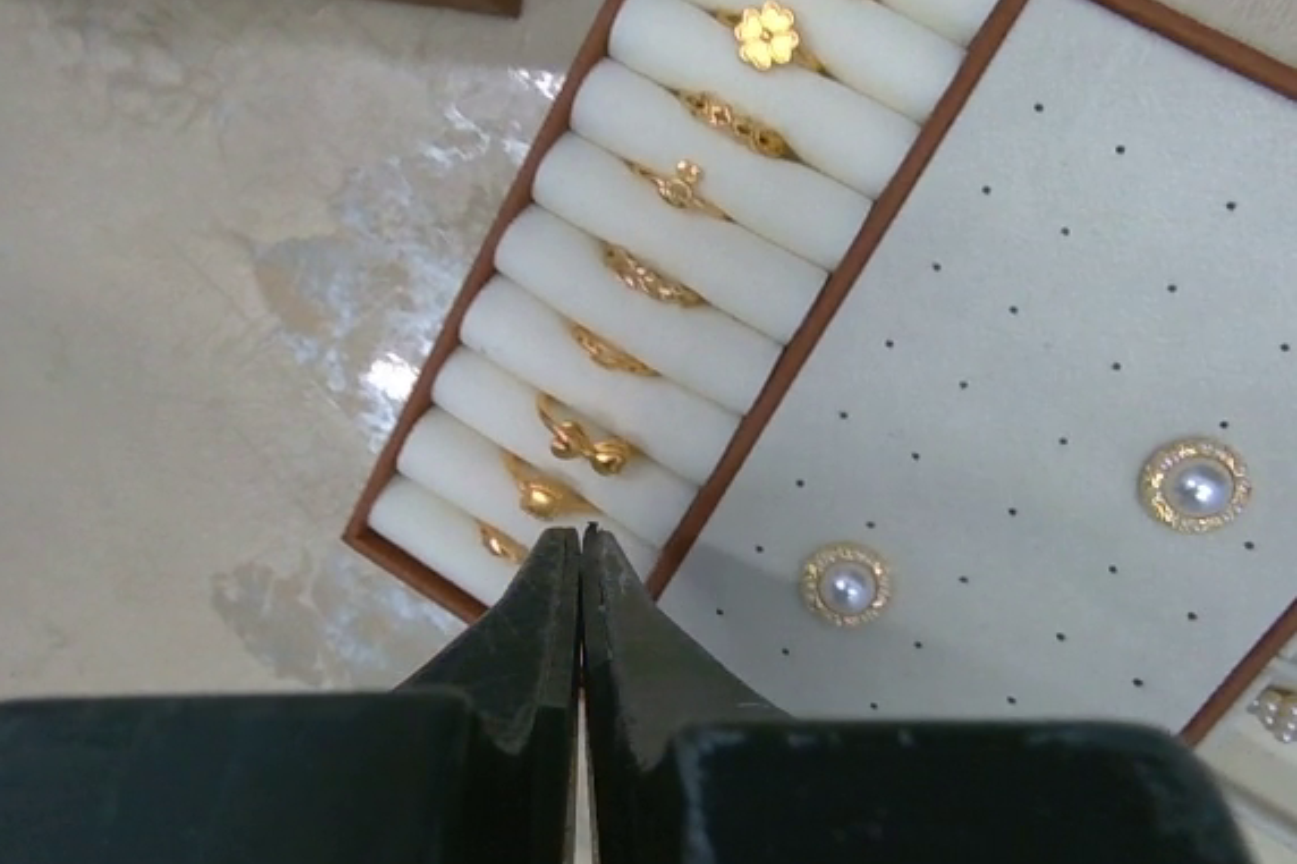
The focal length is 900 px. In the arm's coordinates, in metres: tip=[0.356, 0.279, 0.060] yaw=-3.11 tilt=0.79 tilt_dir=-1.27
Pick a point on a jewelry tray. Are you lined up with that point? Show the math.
Jewelry tray: at (1037, 311)
Spot straight below the gripper: (615, 518)
Offset right in the image: about 0.072 m
Offset up in the image: about 0.039 m
Image right, in the arm's axes = (cos(yaw), sin(yaw)) = (cos(-3.11), sin(-3.11)) = (-1.000, -0.032)
Image up, in the arm's axes = (-sin(yaw), cos(yaw)) = (0.032, -1.000)
Move = offset right * image right + offset up * image up = 0.072 * (-1.000, -0.032) + 0.039 * (0.032, -1.000) = (-0.071, -0.041) m
Goal = tip + move = (0.356, 0.279) + (-0.071, -0.041) = (0.285, 0.238) m
Distance to move = sqrt((-0.071)^2 + (-0.041)^2) = 0.082 m
Lined up (within 0.02 m)? 0.082 >= 0.02, so no
